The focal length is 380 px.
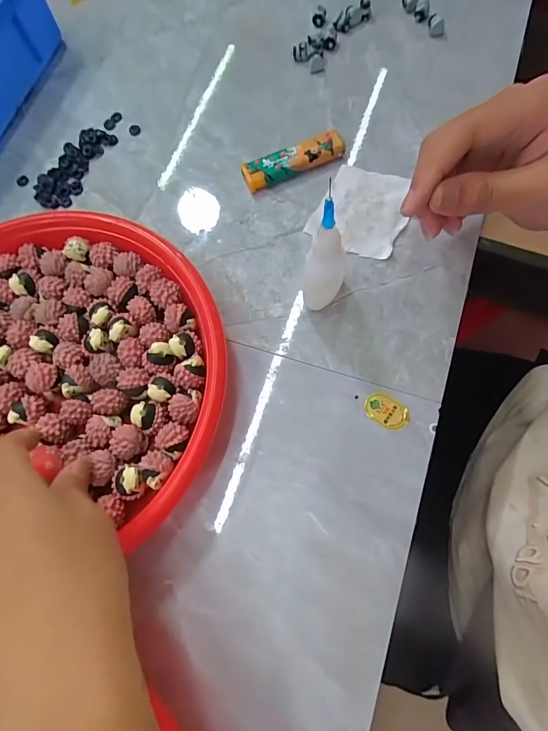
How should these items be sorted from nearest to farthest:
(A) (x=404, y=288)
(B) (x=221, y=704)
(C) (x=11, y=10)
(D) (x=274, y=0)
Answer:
(B) (x=221, y=704) < (A) (x=404, y=288) < (C) (x=11, y=10) < (D) (x=274, y=0)

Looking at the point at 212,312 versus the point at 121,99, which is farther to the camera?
the point at 121,99

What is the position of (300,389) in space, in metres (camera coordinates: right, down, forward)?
(0.017, 0.015, 0.239)

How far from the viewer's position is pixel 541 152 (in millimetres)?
185

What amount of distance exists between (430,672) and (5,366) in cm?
46.6

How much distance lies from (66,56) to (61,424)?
346mm

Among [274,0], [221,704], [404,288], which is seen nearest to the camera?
[221,704]

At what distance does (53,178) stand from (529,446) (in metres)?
0.434

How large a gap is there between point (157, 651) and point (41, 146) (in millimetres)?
379

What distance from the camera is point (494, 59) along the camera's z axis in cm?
31.4

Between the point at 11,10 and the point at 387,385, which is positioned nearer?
the point at 387,385

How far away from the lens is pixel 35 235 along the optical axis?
0.864ft

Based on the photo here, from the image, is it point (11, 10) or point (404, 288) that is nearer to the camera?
point (404, 288)

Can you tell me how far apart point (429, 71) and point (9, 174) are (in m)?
0.357

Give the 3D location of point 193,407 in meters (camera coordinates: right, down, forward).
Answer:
(-0.047, 0.025, 0.222)

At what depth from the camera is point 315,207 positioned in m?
0.279

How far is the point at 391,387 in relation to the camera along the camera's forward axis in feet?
0.772

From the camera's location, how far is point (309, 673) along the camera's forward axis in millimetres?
194

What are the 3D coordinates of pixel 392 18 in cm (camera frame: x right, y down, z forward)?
(10.6, -31.0, 33.5)

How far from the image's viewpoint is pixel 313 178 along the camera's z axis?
0.936 ft

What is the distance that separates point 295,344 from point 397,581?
14.9cm

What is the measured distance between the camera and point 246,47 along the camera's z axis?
1.110ft

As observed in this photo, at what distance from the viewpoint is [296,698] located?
191mm
